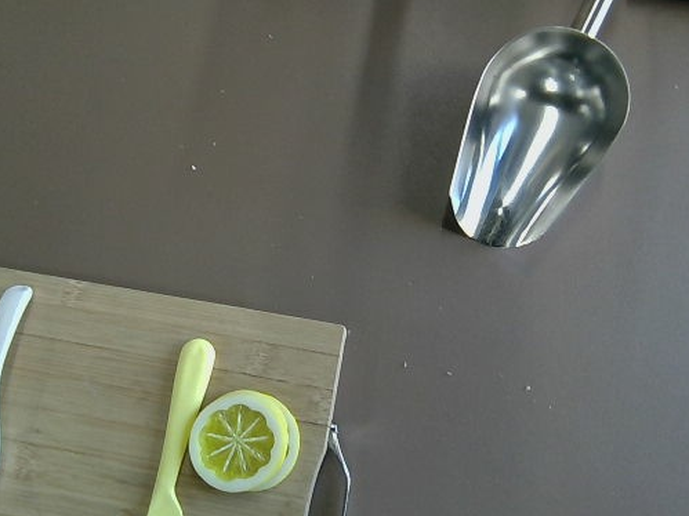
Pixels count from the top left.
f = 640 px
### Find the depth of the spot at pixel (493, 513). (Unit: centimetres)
40.1 centimetres

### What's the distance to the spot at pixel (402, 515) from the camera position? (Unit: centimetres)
40.1 centimetres

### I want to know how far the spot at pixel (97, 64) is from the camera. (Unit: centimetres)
49.0 centimetres

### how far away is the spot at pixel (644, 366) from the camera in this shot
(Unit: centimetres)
42.3 centimetres

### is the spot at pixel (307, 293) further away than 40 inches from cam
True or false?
false

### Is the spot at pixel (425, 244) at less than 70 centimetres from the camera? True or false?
true

